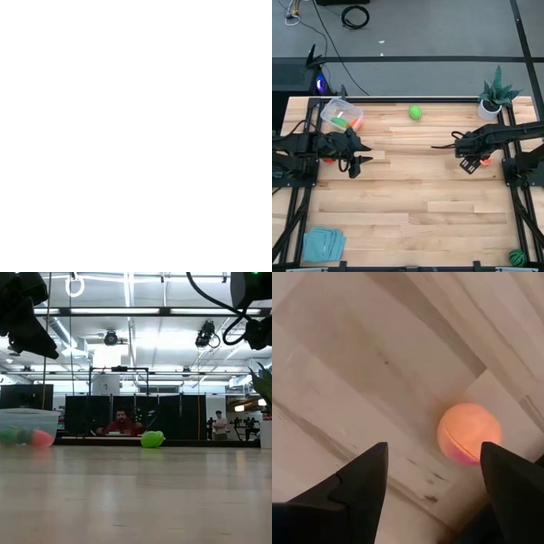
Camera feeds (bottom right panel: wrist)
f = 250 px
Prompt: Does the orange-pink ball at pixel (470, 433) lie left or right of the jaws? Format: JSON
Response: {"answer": "right"}

